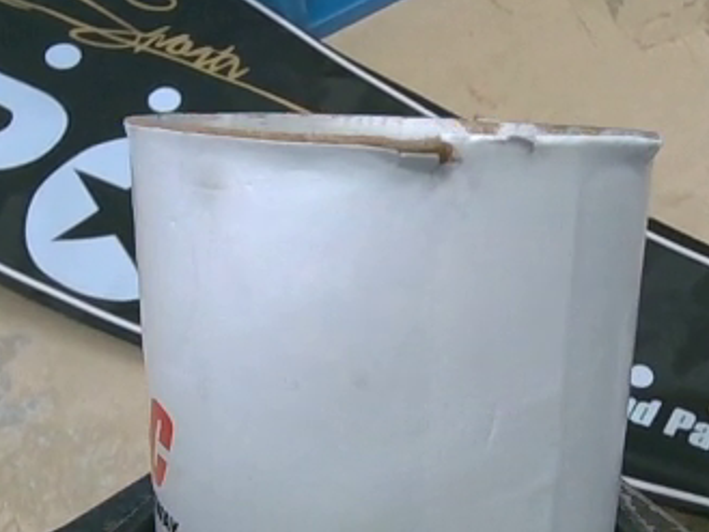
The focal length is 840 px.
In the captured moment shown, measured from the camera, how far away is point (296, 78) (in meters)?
0.502

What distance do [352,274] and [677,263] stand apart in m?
0.362

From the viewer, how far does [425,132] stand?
0.076 meters

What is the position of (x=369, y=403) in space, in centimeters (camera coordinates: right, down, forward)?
(0.2, 1.3, 8.0)

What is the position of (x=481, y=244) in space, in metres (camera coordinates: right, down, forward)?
(0.012, -0.002, 0.078)

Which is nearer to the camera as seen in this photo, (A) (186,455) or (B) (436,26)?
(A) (186,455)

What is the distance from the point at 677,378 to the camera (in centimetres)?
37.3

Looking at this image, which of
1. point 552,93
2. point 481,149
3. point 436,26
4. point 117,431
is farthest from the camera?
point 436,26

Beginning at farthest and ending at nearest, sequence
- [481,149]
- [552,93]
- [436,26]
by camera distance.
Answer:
[436,26] → [552,93] → [481,149]

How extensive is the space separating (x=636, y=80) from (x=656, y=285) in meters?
0.159

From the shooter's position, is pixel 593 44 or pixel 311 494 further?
pixel 593 44

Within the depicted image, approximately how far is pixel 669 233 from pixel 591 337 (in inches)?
14.00

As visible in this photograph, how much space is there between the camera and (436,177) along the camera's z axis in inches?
2.99

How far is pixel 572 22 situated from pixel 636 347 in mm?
241

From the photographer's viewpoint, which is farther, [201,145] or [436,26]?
[436,26]

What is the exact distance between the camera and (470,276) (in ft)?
0.257

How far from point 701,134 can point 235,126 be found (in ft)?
1.475

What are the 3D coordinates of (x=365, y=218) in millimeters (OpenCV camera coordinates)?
(1, -4, 77)

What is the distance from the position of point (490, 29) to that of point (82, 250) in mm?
281

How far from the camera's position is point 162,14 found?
52.8 cm

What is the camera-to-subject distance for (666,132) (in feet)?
1.569

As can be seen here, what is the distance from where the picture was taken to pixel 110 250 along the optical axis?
0.439m

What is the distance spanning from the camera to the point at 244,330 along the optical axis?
0.083 m
